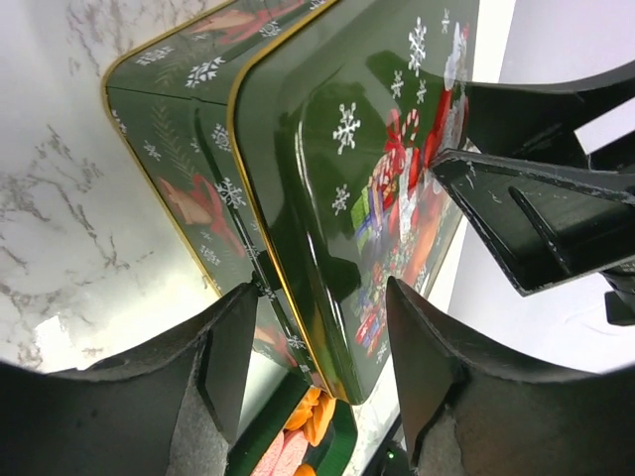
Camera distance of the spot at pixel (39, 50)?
100 mm
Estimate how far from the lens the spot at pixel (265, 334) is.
170 mm
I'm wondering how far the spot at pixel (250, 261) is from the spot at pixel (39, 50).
80 mm
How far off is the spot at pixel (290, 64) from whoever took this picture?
89 mm
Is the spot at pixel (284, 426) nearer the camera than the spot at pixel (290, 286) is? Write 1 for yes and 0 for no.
0
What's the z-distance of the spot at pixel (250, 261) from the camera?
127 mm
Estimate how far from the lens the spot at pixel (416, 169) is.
164 mm
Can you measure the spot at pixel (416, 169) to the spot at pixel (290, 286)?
78 mm
